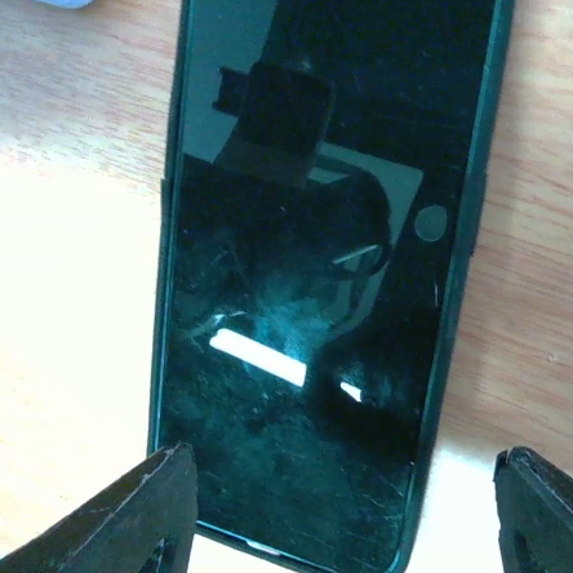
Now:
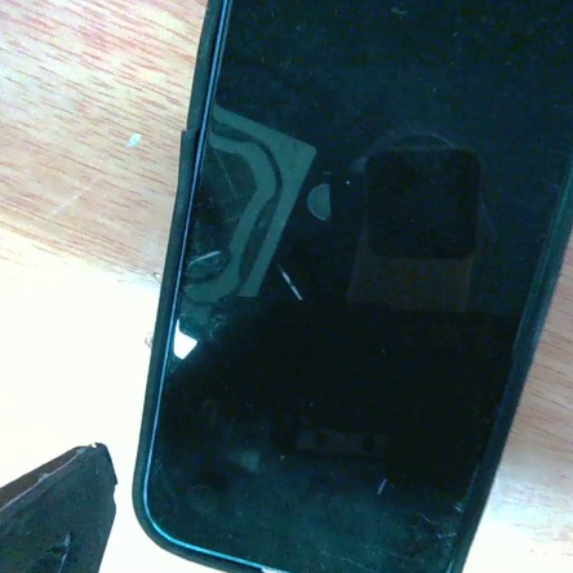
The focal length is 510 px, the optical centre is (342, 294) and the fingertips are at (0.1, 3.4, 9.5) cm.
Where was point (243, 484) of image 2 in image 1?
[225, 466]
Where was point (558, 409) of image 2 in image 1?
[501, 404]
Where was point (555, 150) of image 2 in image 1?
[450, 166]
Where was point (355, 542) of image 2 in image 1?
[317, 521]
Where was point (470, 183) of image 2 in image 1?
[379, 208]
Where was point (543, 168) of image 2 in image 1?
[443, 180]
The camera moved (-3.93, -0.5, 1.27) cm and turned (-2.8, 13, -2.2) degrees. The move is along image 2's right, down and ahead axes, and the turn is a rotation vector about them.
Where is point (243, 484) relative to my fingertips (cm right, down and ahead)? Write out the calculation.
Match in image 1: (225, 466)
Lens distortion: small
Corrected for the turn = (225, 466) rotated by (2.8, -13, 2.2) degrees = (90, 445)
Shift in x = 90 - 243 = -153 px
Pixels from centre = 90 - 342 = -252 px
Depth = (focal length * move right - pixels from centre * move ahead) / shift = (510 * (-3.93) - (-252) * 1.27) / (-153) = (-2004.3 - (-320.04)) / (-153) = -1684.26 / (-153) = 11.0 cm
Right of the camera = (x - centre x) * depth / focal length = (243 - 342) * 11.0 / 510 = -2.1 cm
Down from the camera = (y - centre y) * depth / focal length = (484 - 294) * 11.0 / 510 = 4.1 cm
Offset = (right, down, depth) - fingertips = (-2.1, 4.1, 11.0) - (0.1, 3.4, 9.5) = (-2.2, 0.7, 1.5) cm
Would the fingertips close on that exact spot? maybe
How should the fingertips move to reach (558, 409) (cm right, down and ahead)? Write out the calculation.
Match in image 1: (501, 404)
Lens distortion: small
Corrected for the turn = (501, 404) rotated by (2.8, -13, 2.2) degrees = (376, 378)
Shift in x = 376 - 558 = -182 px
Pixels from centre = 376 - 342 = 34 px
Depth = (focal length * move right - pixels from centre * move ahead) / shift = (510 * (-3.93) - 34 * 1.27) / (-182) = (-2004.3 - 43.18) / (-182) = -2047.48 / (-182) = 11.2 cm
Right of the camera = (x - centre x) * depth / focal length = (558 - 342) * 11.2 / 510 = 4.7 cm
Down from the camera = (y - centre y) * depth / focal length = (409 - 294) * 11.2 / 510 = 2.5 cm
Offset = (right, down, depth) - fingertips = (4.7, 2.5, 11.2) - (0.1, 3.4, 9.5) = (4.6, -0.9, 1.7) cm
Would the fingertips close on that exact spot? no
